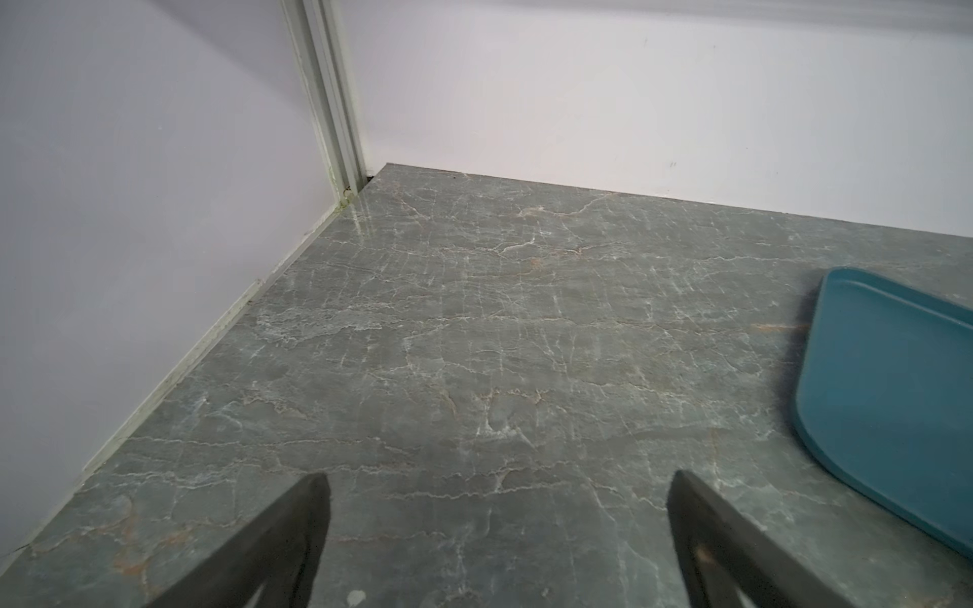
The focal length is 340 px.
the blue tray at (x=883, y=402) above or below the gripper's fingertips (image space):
above
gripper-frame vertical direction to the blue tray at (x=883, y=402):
down
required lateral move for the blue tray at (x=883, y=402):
right
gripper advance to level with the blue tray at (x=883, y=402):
10.8 cm
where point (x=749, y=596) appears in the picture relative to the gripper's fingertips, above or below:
below
